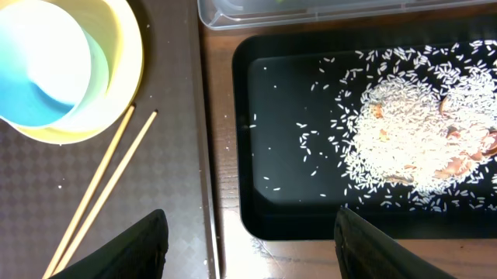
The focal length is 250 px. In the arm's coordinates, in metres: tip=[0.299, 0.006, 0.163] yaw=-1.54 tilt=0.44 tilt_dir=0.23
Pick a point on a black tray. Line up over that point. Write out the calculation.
Black tray: at (287, 214)
Going straight down, the gripper lands at: (262, 172)
Offset right in the picture: about 0.027 m
Offset up in the picture: about -0.045 m
Picture right, in the arm's axes = (cos(yaw), sin(yaw)) = (cos(-1.54), sin(-1.54)) = (0.031, -1.000)
Picture up, in the arm's axes = (-sin(yaw), cos(yaw)) = (1.000, 0.031)
Move = offset right * picture right + offset up * picture up = 0.027 * (0.031, -1.000) + (-0.045) * (1.000, 0.031) = (-0.044, -0.028) m
New position = tip + move = (0.299, 0.006) + (-0.044, -0.028) = (0.255, -0.022) m
Distance to move = sqrt((-0.044)^2 + (-0.028)^2) = 0.052 m
Lined up to begin with (within 0.02 m)? 0.052 >= 0.02, so no
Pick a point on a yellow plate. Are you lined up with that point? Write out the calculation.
Yellow plate: at (104, 16)
Going straight down, the gripper lands at: (262, 172)
Offset right in the picture: about -0.173 m
Offset up in the picture: about 0.168 m
Picture right, in the arm's axes = (cos(yaw), sin(yaw)) = (cos(-1.54), sin(-1.54)) = (0.031, -1.000)
Picture up, in the arm's axes = (-sin(yaw), cos(yaw)) = (1.000, 0.031)
Move = offset right * picture right + offset up * picture up = -0.173 * (0.031, -1.000) + 0.168 * (1.000, 0.031) = (0.163, 0.178) m
New position = tip + move = (0.299, 0.006) + (0.163, 0.178) = (0.462, 0.184) m
Distance to move = sqrt(0.163^2 + 0.178^2) = 0.241 m
Lined up (within 0.02 m)? 0.241 >= 0.02, so no
